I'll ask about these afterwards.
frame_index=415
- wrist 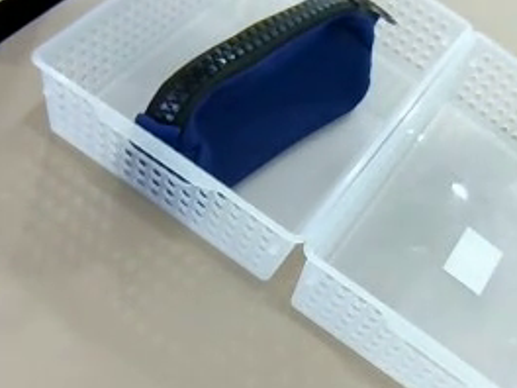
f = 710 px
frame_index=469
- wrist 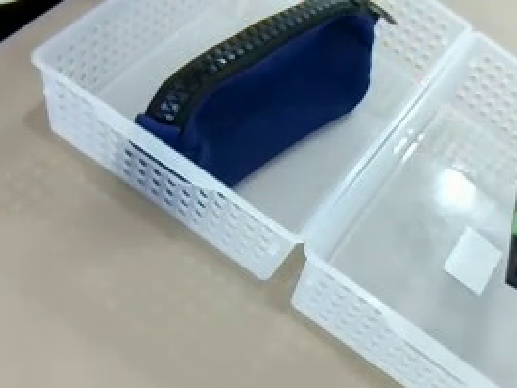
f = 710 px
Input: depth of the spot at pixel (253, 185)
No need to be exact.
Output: Close to 52 centimetres.
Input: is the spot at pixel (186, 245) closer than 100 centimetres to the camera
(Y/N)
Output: Y.
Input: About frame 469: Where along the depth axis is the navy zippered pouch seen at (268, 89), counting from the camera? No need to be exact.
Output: I'd estimate 49 centimetres.
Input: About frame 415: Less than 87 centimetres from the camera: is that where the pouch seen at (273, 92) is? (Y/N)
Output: Y.
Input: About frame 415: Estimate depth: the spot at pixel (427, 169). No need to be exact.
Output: Roughly 57 centimetres.
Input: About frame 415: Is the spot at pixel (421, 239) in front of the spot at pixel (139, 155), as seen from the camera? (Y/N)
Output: N.
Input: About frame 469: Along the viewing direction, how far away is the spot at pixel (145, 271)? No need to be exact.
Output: Close to 46 centimetres.
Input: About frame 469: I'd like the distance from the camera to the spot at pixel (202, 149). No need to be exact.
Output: Estimated at 46 centimetres.
